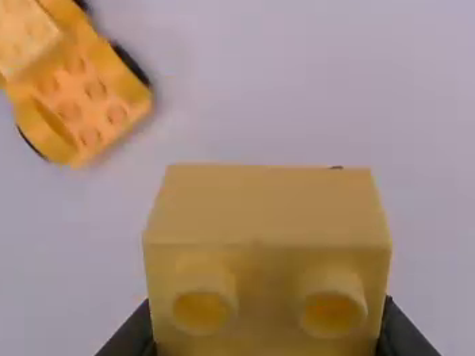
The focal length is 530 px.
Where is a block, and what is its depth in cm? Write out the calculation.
Position in the image: (267, 257)
Edges: (147, 287), (384, 296)
Apparent size = √((384 - 147)² + (296 - 287)²) = 237 px
Physical size ≈ 3.2 cm
Distance = focal length × physical size / apparent size = 530 × 3.2 / 237 = 7.2 cm
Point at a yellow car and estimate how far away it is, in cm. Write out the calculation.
Position in the image: (23, 34)
Edges: (8, 96), (91, 27)
Apparent size = √((91 - 8)² + (96 - 27)²) = 108 px
Physical size ≈ 4.9 cm
Distance = focal length × physical size / apparent size = 530 × 4.9 / 108 = 24.0 cm
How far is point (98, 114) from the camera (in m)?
0.246
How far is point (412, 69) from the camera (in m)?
0.277
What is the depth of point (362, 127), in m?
0.275
